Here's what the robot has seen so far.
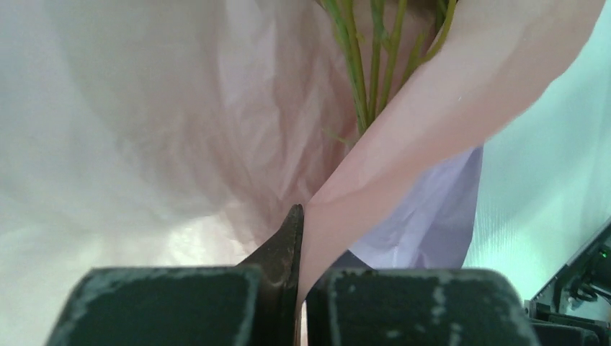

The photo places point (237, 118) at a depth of 149 millimetres.
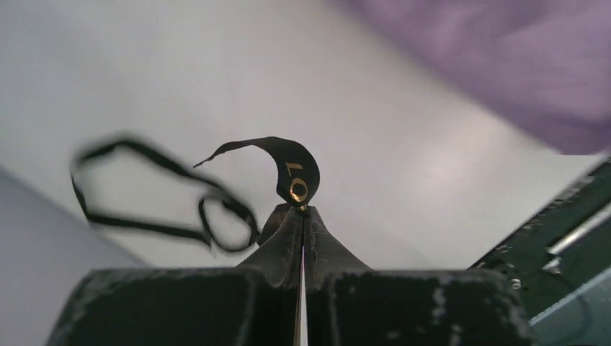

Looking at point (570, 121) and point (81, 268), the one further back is point (81, 268).
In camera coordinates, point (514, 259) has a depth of 406 millimetres.
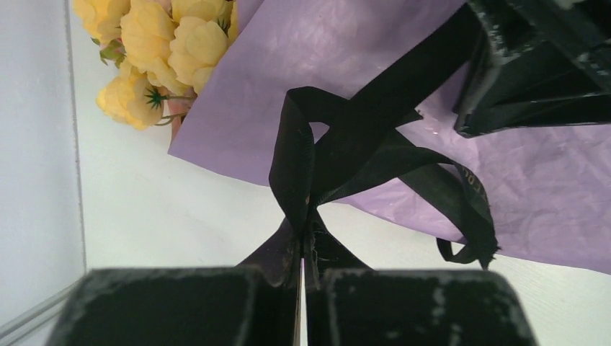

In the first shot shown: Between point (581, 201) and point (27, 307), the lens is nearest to point (27, 307).
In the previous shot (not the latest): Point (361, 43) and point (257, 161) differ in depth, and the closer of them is point (361, 43).
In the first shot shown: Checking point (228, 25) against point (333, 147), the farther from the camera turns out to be point (333, 147).
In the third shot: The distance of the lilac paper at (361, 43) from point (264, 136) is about 91 millimetres.
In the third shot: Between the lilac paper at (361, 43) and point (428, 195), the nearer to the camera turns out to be the lilac paper at (361, 43).
